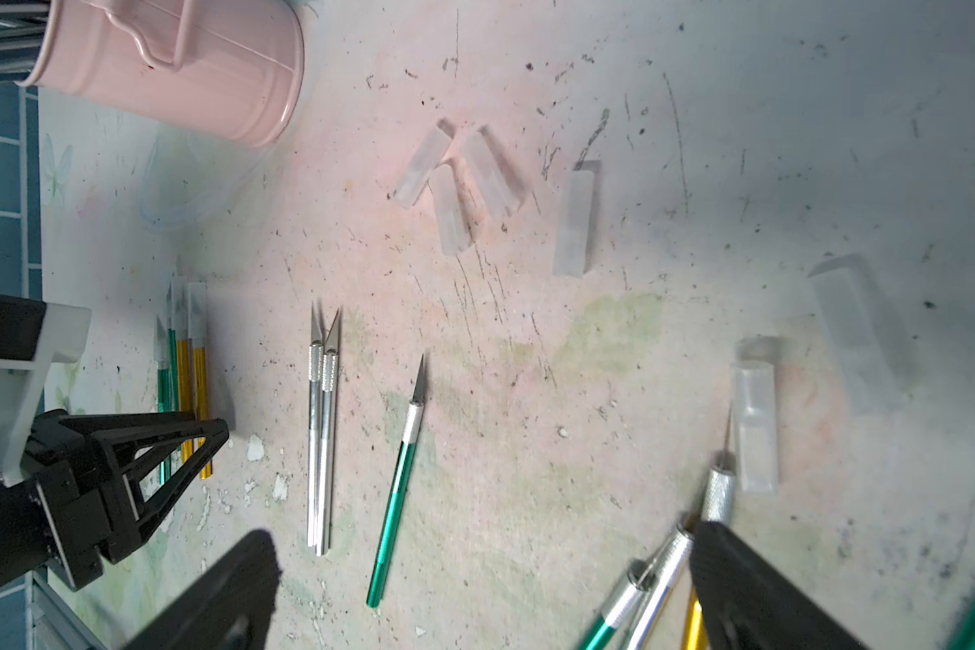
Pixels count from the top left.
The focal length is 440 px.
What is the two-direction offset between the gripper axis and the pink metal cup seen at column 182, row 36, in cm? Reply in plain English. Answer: To line the gripper up with the pink metal cup seen at column 182, row 36 in its own frame, it should move 14.7 cm to the left and 9.7 cm up.
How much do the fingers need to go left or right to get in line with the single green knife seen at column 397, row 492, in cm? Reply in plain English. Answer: The sideways correction needed to align the end effector with the single green knife seen at column 397, row 492 is 4.2 cm to the left.
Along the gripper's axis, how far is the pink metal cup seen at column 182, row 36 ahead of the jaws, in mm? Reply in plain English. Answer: Depth-wise, along the approach, the pink metal cup seen at column 182, row 36 lies in front of the fingers by 185 mm.
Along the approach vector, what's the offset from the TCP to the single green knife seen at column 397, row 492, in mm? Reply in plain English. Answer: The approach-axis offset between the TCP and the single green knife seen at column 397, row 492 is 103 mm.
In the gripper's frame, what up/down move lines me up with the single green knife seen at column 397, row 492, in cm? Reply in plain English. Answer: In the gripper frame, the vertical correction needed to align with the single green knife seen at column 397, row 492 is 10.6 cm down.
